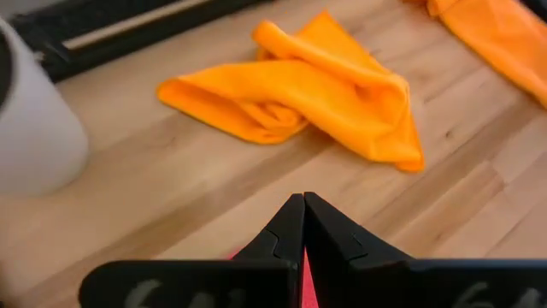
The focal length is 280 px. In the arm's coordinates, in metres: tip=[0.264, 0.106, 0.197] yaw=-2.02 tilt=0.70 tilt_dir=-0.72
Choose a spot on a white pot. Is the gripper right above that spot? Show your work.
White pot: pixel (35, 128)
Spot straight below the gripper: (245, 233)
Error right in the picture ≈ -0.163 m
Error up in the picture ≈ 0.066 m
Picture right, in the arm's axes = (cos(yaw), sin(yaw)) = (cos(-2.02), sin(-2.02)) = (-0.434, -0.901)
Picture up, in the arm's axes = (-sin(yaw), cos(yaw)) = (0.901, -0.434)
Move = error right · picture right + error up · picture up = -0.163 · (-0.434, -0.901) + 0.066 · (0.901, -0.434) = (0.130, 0.118) m
New position = tip + move = (0.264, 0.106) + (0.130, 0.118) = (0.394, 0.224) m
Length of the move = √(0.130² + 0.118²) = 0.176 m
Lined up (within 0.02 m)? 0.176 ≥ 0.02, so no
